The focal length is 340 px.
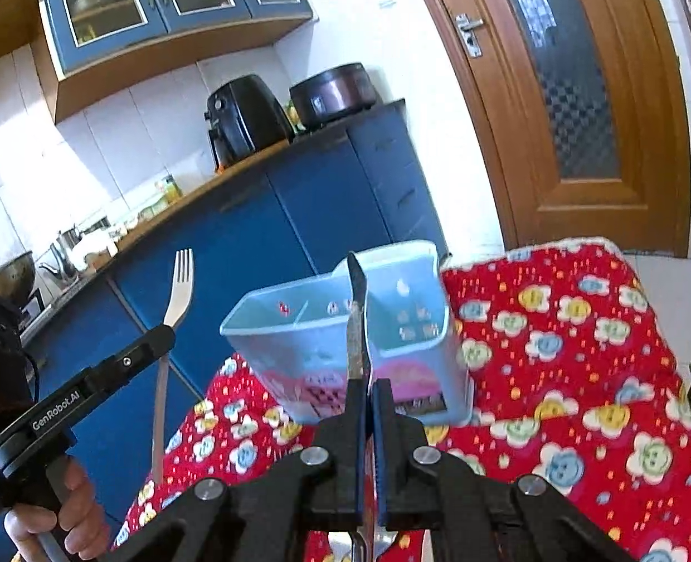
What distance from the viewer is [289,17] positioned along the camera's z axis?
3.644 feet

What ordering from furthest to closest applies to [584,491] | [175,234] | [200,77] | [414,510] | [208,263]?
[200,77] > [208,263] > [175,234] > [584,491] > [414,510]

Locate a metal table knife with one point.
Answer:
(356, 306)

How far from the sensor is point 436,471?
0.07m

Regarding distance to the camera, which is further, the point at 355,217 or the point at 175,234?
the point at 355,217

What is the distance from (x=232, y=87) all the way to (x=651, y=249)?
166.7cm

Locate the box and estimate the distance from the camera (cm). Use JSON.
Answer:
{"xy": [309, 328], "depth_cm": 23.7}

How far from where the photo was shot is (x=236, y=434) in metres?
0.36

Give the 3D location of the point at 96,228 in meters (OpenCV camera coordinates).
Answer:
(-0.677, -0.152, 0.742)

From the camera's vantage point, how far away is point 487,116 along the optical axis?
44.61 inches

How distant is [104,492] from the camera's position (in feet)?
1.63

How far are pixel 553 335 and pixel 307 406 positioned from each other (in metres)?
0.25

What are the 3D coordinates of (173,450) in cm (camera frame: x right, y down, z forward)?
(-23.3, 21.9, 37.1)

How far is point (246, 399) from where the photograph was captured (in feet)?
1.40

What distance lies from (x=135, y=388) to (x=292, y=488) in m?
0.70

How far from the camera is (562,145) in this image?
1025 mm

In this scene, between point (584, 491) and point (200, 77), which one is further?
point (200, 77)

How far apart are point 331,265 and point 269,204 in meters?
0.28

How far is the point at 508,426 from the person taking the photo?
0.23m
